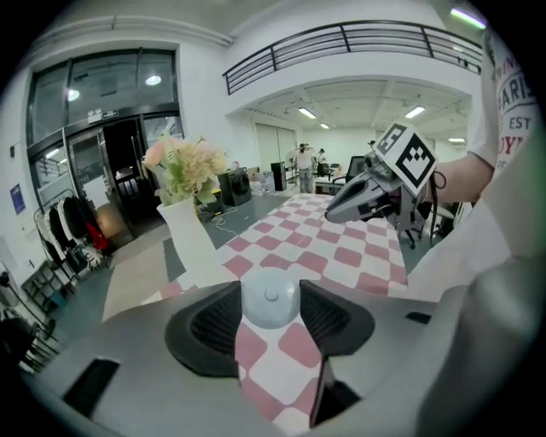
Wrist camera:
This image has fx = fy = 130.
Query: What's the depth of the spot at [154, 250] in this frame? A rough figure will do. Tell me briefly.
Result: Maybe 5 feet.
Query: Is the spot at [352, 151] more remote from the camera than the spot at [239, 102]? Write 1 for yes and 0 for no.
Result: 1
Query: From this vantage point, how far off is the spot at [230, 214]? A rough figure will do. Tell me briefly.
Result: About 8 feet.
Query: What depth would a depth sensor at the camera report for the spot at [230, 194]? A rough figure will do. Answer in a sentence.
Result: It's 9 feet away.
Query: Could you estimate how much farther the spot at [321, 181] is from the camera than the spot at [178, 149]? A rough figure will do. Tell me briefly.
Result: By about 7 feet.
